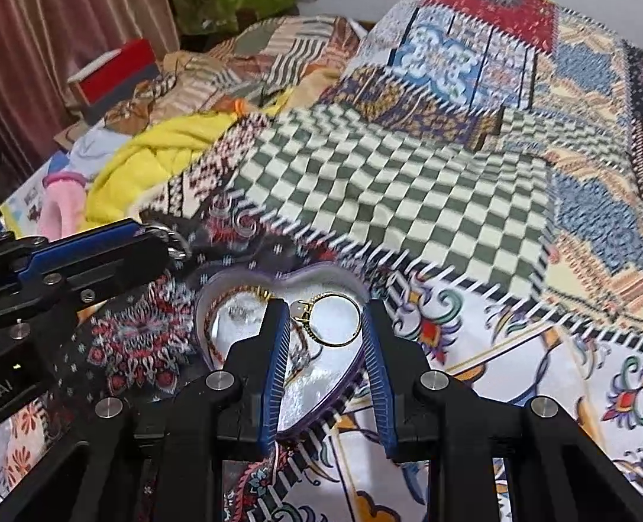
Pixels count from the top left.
Prompt: Using depth, how far is pixel 552,286 from pixel 80,42? (in centimeters) Use a full sentence.
Response: The estimated distance from pixel 80,42 to pixel 552,286 is 184.2 centimetres.

Prompt: Depth estimate for pixel 406,259, please. (in centimeters) Use a full sentence.
Response: The image puts pixel 406,259 at a depth of 22.3 centimetres.

Prompt: How long would a straight line from pixel 323,478 to pixel 500,327 be? (in centimeters) Use a full sentence.
Response: Measured point to point, pixel 323,478 and pixel 500,327 are 12.8 centimetres apart.

Prompt: For pixel 613,104 and pixel 500,327, which is farther from the camera? Use a full sentence.
Response: Of pixel 613,104 and pixel 500,327, the one sitting further away is pixel 613,104.

Prompt: Distance, pixel 613,104 to pixel 149,369? (in centimeters) Use a full sentence.
Response: distance from pixel 613,104 to pixel 149,369 is roughly 65.4 centimetres

Prompt: Does the camera see pixel 80,42 from a shorter distance than pixel 552,286? Yes or no?
Response: no

Prompt: What's the range from the camera to pixel 149,369? (in centimeters) Use a full sentence.
Response: Judging by eye, pixel 149,369 is 21.2 centimetres from the camera.

Prompt: Depth of pixel 323,478 from the viewer? (in centimeters) Use a full sentence.
Response: Seen from the camera, pixel 323,478 lies at a depth of 17.4 centimetres.

